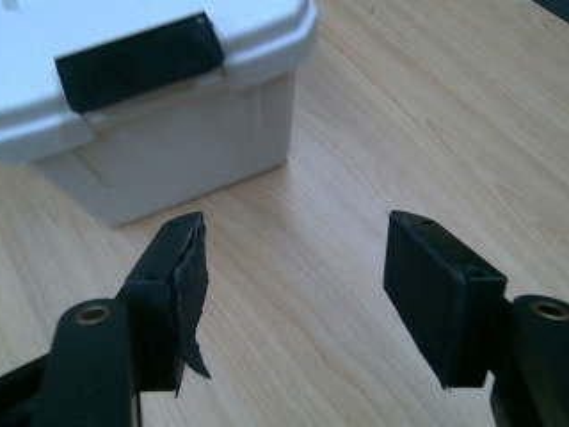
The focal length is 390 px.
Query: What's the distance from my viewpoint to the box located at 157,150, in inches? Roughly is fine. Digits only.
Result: 9
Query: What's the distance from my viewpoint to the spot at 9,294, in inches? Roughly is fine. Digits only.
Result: 11
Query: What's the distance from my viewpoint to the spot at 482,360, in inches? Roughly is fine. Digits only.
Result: 3
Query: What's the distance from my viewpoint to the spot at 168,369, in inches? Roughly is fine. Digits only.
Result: 3
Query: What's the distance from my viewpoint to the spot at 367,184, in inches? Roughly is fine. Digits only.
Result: 12
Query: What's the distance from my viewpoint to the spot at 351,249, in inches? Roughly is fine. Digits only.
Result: 11
